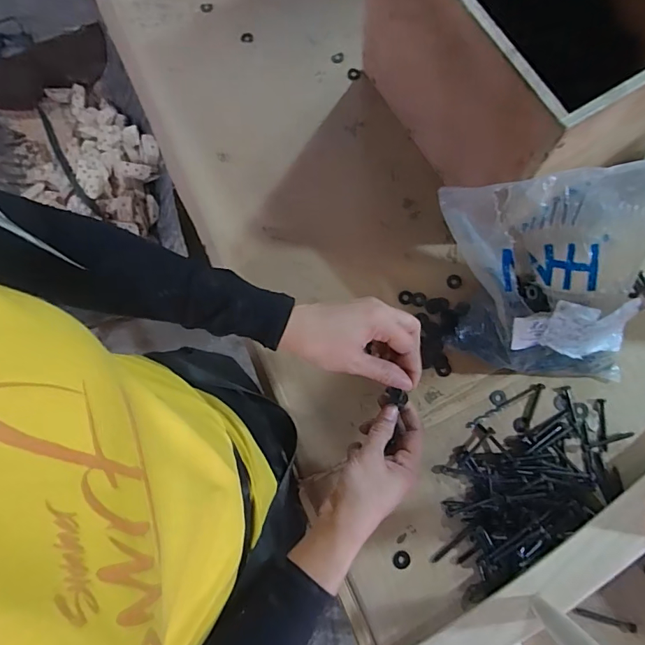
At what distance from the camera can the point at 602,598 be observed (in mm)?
489

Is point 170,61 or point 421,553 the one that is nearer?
point 421,553

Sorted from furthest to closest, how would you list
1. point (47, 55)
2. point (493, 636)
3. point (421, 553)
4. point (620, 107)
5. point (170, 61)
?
1. point (47, 55)
2. point (170, 61)
3. point (421, 553)
4. point (493, 636)
5. point (620, 107)

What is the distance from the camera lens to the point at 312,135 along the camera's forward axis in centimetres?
64.1

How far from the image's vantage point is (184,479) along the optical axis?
10.79 inches

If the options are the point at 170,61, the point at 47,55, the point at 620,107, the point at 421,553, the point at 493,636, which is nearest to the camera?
the point at 620,107

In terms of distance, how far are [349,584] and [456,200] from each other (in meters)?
0.453

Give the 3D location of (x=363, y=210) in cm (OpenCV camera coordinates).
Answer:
(5.7, -15.3, 60.9)

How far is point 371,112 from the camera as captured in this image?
2.085ft

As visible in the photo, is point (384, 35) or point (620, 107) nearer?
point (620, 107)

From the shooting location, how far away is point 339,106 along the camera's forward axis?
0.639 meters

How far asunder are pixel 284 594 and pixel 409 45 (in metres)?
0.580

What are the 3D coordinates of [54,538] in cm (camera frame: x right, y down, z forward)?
(-10.5, 8.5, 17.7)

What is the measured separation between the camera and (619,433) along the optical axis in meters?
0.517

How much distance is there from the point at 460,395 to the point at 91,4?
202.1cm

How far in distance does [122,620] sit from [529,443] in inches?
18.34

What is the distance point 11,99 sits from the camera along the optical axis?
159.8 centimetres

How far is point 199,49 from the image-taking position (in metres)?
0.686

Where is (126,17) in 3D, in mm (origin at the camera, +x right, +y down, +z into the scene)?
(-302, -471, 704)

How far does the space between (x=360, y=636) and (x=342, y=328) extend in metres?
0.370

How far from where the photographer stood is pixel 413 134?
1.995ft

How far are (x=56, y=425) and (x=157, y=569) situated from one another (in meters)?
0.089
